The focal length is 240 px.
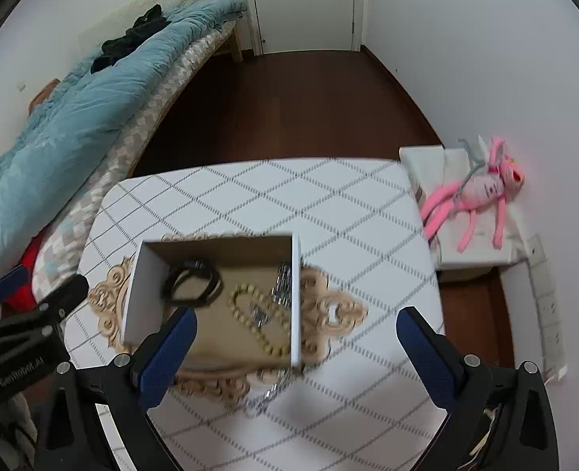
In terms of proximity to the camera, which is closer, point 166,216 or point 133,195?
point 166,216

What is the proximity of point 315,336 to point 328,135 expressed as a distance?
39.63 inches

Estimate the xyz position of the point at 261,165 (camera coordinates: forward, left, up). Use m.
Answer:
(0.372, 0.045, 0.111)

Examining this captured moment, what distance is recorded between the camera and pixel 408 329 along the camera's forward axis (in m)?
0.088

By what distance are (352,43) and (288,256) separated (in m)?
2.211

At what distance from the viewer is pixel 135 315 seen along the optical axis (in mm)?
211

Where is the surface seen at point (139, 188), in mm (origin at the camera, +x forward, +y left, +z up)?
(381, 278, 88)

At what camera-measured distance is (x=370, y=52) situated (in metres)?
1.485

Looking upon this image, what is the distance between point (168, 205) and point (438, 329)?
1.376 feet

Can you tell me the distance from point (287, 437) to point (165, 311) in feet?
0.680

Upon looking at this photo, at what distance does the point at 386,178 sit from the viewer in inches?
13.43

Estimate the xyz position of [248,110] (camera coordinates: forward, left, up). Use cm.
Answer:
(121.4, 23.2, 69.9)

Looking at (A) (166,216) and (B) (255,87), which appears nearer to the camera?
(A) (166,216)

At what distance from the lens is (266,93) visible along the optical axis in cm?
129.3

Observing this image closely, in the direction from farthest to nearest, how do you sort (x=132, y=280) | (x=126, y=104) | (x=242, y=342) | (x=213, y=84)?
(x=213, y=84) > (x=126, y=104) > (x=242, y=342) > (x=132, y=280)

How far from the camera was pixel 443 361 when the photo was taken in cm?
6.1

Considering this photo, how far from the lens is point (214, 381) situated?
0.745 feet

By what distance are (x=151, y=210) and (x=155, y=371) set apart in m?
0.349

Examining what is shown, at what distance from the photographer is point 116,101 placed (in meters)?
0.407

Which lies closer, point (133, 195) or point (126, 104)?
point (133, 195)

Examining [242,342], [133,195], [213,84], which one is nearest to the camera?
[242,342]

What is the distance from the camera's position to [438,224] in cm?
55.2
